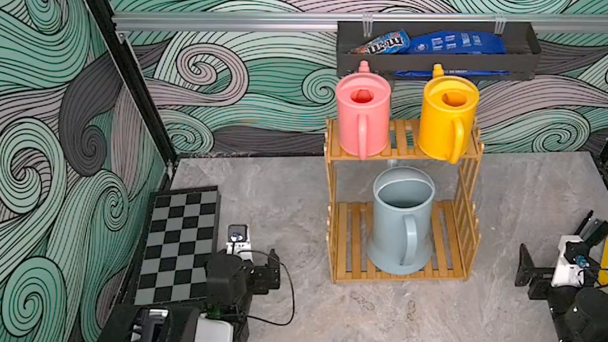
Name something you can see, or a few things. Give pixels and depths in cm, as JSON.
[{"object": "large pale blue watering can", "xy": [403, 202], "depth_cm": 84.6}, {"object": "small yellow watering can", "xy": [448, 104], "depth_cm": 75.9}, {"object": "small pink watering can", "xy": [363, 101], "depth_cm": 76.6}, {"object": "wooden slatted two-tier shelf", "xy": [457, 230], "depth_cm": 105.5}, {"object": "blue snack packet", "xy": [491, 42], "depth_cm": 94.0}, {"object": "black grey chessboard", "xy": [183, 221], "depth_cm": 105.4}]
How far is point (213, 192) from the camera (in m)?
1.107
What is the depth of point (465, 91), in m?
0.785
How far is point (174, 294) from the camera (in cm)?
93.7
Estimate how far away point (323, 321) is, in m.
0.933
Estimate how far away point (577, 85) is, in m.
1.119
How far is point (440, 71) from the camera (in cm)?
84.8
